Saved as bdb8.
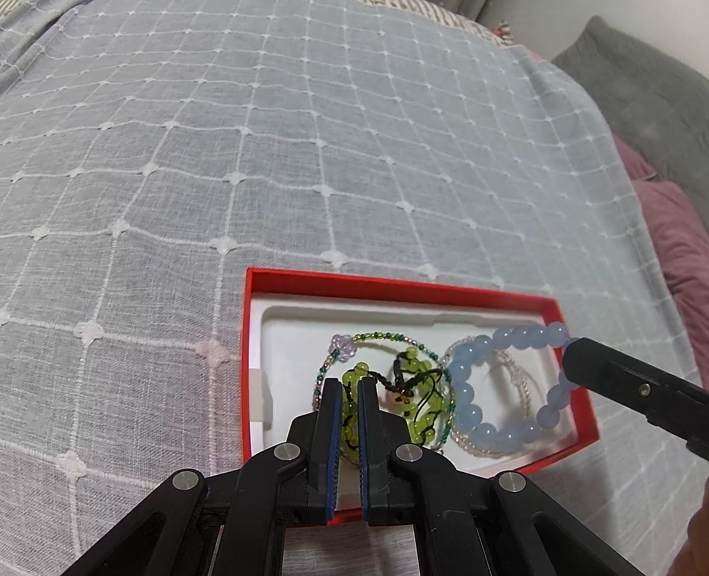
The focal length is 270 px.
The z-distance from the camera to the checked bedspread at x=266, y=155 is 252mm.
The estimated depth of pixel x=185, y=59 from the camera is 342mm.
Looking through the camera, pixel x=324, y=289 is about 135mm away.
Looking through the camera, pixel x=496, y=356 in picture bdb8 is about 164mm away.
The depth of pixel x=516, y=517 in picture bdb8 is 53mm.
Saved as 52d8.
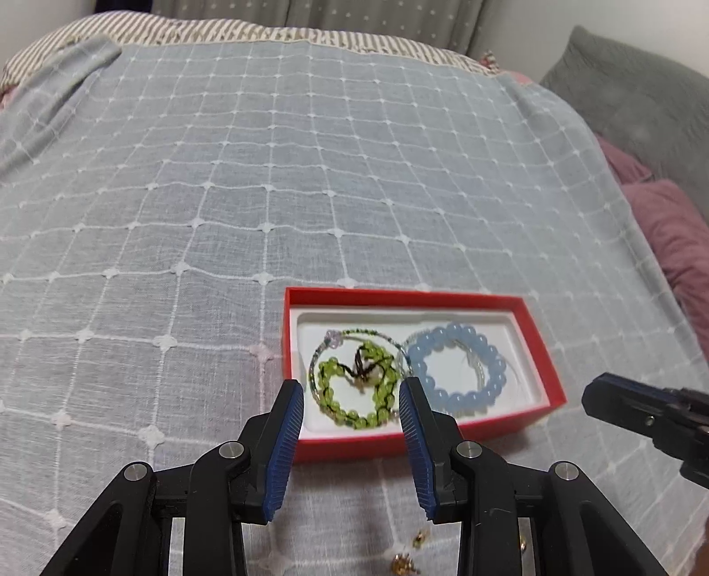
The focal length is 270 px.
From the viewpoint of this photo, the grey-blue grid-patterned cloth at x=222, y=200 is 324mm away.
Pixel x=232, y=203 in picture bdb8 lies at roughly 211mm from the camera.
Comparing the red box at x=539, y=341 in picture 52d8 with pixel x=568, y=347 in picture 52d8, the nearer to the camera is the red box at x=539, y=341 in picture 52d8.
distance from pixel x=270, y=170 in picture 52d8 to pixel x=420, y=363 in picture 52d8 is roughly 313mm
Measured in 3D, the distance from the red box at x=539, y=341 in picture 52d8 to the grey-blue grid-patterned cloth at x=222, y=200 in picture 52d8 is 333mm.
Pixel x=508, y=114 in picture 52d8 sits 636mm from the camera.
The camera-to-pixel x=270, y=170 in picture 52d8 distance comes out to 384mm.
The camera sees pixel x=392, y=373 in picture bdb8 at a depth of 138mm.
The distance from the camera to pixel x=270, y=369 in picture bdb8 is 121mm.
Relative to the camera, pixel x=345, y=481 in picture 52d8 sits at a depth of 176mm.
